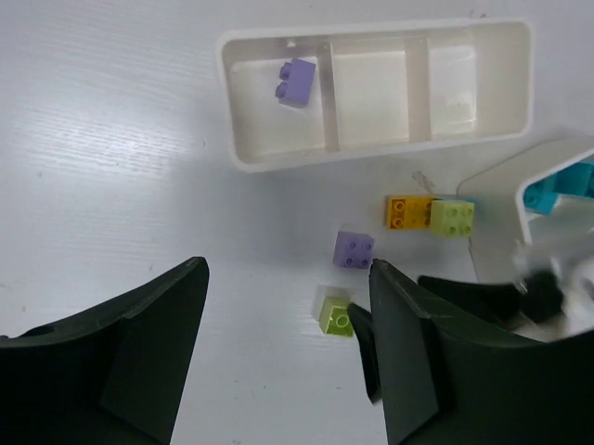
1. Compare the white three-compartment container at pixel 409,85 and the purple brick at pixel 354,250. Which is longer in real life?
white three-compartment container
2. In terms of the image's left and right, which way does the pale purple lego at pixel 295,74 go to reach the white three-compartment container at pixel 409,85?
right
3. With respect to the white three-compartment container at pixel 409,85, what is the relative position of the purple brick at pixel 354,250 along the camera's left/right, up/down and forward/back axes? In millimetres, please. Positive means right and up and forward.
[-52, -156, +7]
